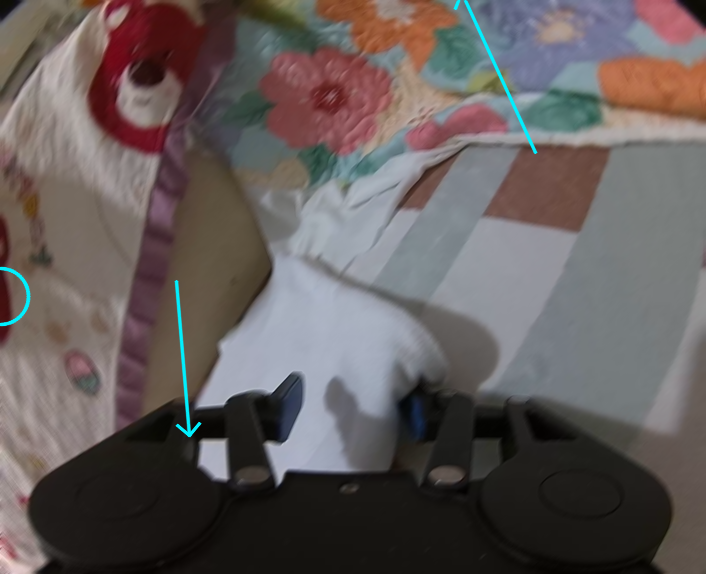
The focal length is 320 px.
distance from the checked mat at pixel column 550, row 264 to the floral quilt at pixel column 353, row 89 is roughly 33.4 cm
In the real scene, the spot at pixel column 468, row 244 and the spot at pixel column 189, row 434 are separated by 16.5 cm, point to point.
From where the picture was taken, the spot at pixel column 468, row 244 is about 17.6 cm away.
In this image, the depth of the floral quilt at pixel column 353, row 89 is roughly 33.7 cm.
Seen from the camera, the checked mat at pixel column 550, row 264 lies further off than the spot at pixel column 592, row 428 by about 4.5 cm.
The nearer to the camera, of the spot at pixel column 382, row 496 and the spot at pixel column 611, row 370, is the spot at pixel column 382, row 496.
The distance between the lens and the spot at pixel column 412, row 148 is 25.0 cm.
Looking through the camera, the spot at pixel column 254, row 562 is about 3.6 cm away.
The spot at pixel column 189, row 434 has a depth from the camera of 7.3 cm.
